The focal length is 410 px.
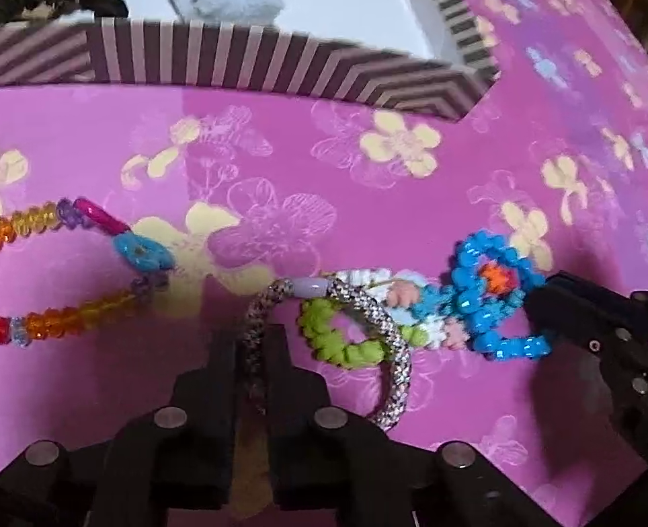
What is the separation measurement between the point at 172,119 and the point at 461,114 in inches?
5.68

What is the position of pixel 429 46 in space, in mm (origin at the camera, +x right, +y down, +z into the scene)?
(68, -127, 219)

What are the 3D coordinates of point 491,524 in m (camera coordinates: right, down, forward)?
(0.031, 0.045, 0.057)

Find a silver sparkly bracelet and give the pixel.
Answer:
(394, 338)

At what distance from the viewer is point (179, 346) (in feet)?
0.42

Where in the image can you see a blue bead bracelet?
(487, 297)

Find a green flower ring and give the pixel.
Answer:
[339, 338]

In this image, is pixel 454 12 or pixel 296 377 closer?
pixel 296 377

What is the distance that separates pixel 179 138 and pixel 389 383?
123 mm

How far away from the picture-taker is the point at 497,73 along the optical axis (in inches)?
6.78

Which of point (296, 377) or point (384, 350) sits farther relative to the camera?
point (384, 350)

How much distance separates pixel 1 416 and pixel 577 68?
0.47 m

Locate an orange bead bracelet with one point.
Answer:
(37, 281)

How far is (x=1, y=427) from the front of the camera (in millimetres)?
96

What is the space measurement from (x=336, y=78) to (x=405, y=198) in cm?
5.9

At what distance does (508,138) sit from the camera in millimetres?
219

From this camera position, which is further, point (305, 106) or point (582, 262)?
point (582, 262)

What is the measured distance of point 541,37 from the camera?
30.0 cm

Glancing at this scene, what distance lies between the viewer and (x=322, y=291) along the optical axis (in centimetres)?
13.8

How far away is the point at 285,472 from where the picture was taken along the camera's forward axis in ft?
0.23

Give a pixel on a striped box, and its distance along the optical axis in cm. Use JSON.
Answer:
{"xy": [184, 66], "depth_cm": 14.6}

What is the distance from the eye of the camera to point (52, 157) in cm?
13.1
